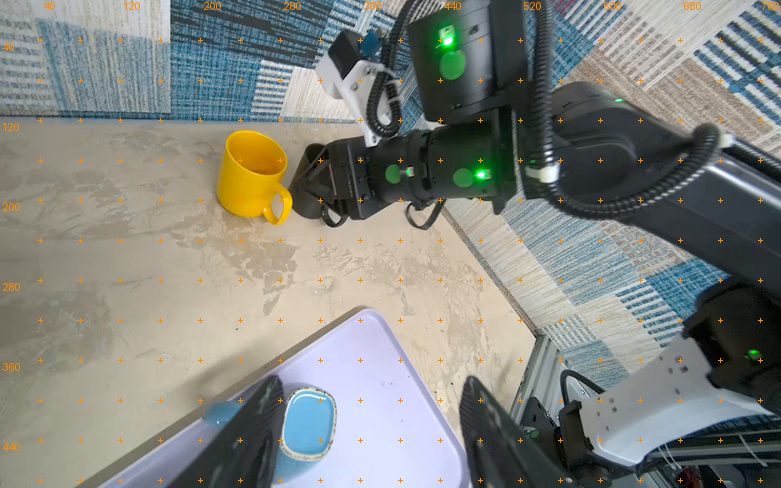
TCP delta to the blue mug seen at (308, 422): Left 2.3 inches, down 5.8 inches, forward 3.0 inches
